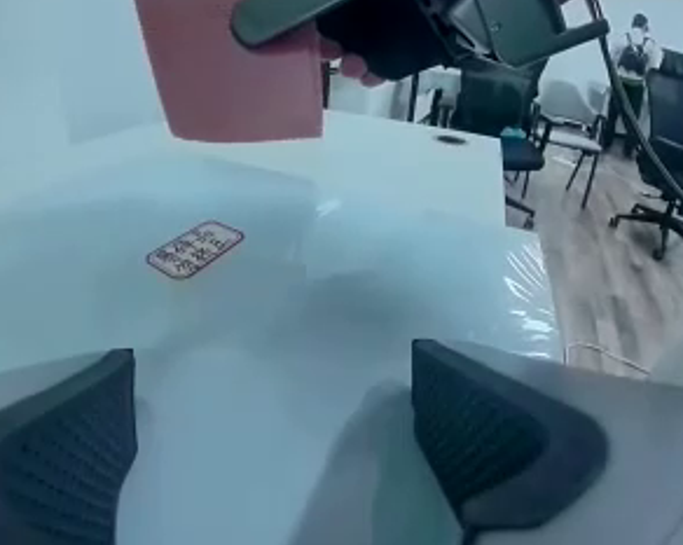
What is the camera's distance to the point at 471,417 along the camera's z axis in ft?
0.26

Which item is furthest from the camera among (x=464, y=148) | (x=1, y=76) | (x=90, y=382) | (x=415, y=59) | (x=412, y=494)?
(x=464, y=148)

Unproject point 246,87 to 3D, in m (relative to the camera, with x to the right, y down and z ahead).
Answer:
(-0.049, -0.097, 0.164)

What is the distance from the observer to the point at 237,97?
0.552ft

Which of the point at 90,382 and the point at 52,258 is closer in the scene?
the point at 90,382

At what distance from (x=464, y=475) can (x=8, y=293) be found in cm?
17.7

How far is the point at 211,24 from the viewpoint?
0.454ft

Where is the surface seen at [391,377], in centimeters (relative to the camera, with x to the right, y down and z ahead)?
(1.9, 4.0, 13.9)

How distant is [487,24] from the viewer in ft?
0.42

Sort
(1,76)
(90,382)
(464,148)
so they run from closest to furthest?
1. (90,382)
2. (1,76)
3. (464,148)

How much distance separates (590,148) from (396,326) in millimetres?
3129

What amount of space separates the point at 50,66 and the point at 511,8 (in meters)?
0.57

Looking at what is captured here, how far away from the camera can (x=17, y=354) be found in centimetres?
10.4

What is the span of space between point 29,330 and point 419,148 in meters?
0.59

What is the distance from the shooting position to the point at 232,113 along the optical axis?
0.575 feet

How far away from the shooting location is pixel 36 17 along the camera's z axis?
28.8 centimetres

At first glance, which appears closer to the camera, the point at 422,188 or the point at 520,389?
the point at 520,389

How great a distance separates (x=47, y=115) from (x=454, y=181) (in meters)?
0.60

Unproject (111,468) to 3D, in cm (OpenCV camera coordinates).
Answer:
(-5.2, 5.1, 7.2)

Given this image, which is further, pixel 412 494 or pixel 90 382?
pixel 412 494

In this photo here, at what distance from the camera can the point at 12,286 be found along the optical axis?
11.8cm

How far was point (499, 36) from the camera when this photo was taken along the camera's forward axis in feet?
0.43

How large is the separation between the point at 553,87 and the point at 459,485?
4.44 m
